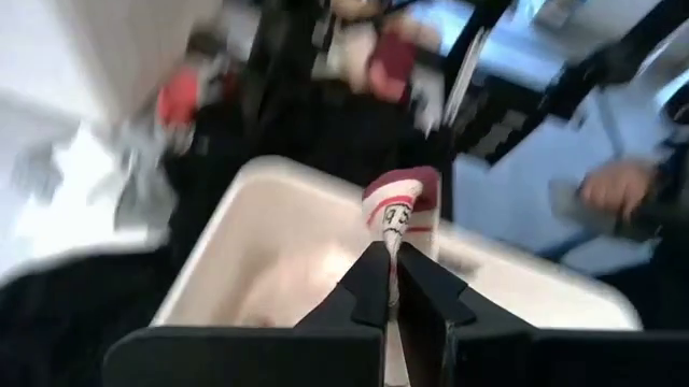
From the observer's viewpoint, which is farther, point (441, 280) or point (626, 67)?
point (626, 67)

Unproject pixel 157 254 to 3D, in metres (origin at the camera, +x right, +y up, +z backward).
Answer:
(-0.196, -0.059, -0.357)

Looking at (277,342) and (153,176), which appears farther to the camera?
(153,176)

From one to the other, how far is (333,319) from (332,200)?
0.18 metres

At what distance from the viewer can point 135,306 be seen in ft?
1.10

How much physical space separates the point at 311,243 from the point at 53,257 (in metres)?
0.26

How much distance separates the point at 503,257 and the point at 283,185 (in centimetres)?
16.1

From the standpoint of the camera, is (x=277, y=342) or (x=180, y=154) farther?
(x=180, y=154)

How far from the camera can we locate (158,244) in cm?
35.5

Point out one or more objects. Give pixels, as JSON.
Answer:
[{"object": "small pink-and-white garment", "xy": [404, 204]}]

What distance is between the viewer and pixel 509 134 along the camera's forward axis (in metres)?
0.76

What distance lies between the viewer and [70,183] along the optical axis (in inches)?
13.82

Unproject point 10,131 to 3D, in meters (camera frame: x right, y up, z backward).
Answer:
(-0.395, 0.076, -0.404)

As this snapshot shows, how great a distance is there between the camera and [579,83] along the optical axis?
2.104 ft

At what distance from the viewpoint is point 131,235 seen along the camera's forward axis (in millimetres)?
341

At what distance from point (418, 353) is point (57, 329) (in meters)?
0.36

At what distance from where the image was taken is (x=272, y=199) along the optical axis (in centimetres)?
24.7

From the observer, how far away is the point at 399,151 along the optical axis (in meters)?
0.45
